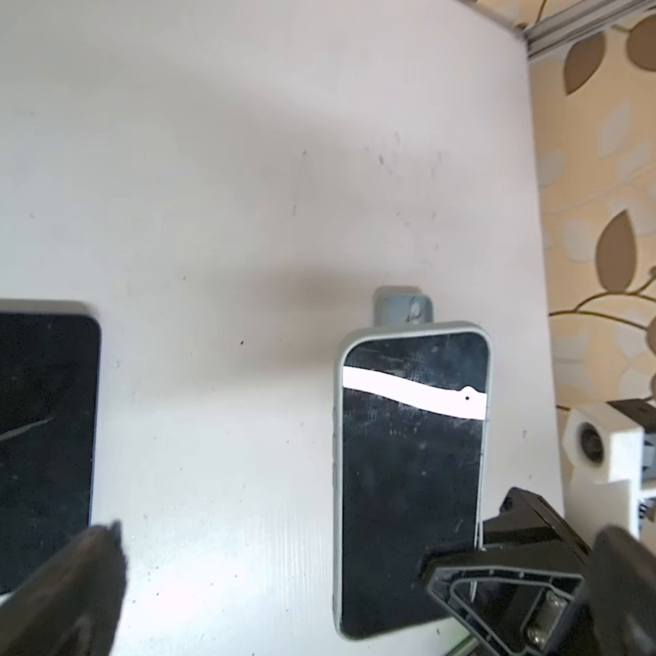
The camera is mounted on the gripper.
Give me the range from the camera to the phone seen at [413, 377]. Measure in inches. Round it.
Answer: 9 in
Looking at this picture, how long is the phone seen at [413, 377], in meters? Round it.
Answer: 0.16 m
